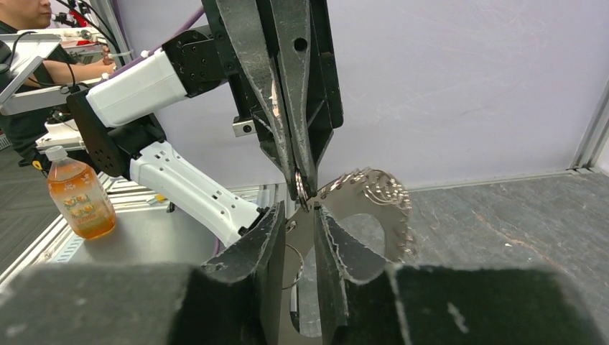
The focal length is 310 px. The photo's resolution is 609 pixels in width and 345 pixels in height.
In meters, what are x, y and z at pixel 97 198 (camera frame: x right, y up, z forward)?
(-0.431, -0.053, 0.645)

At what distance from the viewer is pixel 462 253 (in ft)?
1.80

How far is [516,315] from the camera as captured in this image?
30 mm

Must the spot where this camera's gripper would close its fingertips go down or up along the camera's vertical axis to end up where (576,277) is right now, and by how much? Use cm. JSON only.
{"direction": "down", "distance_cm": 14.7}

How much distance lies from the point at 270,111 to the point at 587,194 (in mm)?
778

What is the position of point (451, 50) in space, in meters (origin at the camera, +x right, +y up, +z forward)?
(0.300, 0.248, 0.624)

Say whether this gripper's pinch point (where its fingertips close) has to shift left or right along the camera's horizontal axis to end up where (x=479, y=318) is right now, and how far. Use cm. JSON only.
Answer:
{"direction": "right", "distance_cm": 1.9}

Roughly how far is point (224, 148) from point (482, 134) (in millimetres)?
611

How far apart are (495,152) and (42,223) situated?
8.596 ft

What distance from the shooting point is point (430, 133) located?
2.372 feet

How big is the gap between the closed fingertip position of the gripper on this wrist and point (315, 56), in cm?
9.7

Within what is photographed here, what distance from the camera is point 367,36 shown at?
60.5cm

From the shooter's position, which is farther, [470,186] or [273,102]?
[470,186]

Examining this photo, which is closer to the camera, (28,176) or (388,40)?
(388,40)

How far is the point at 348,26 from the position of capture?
596 millimetres

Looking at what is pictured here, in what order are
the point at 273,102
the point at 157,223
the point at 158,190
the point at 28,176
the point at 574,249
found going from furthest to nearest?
1. the point at 28,176
2. the point at 157,223
3. the point at 574,249
4. the point at 158,190
5. the point at 273,102

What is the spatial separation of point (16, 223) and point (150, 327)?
2851 mm

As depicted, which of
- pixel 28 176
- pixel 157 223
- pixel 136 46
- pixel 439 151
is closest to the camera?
pixel 136 46

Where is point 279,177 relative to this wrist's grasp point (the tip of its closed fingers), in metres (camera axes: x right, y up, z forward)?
(-0.057, 0.006, 0.630)

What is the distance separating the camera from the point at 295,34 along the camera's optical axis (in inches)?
6.54

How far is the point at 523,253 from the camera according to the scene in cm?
53.2

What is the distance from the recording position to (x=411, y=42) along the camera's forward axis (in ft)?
2.02

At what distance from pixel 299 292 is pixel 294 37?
0.44 metres

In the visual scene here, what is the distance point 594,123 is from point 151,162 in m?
0.93

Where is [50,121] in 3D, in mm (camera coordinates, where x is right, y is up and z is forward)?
(-909, 186, 1107)

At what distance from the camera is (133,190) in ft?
2.69

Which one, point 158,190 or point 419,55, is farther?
point 419,55
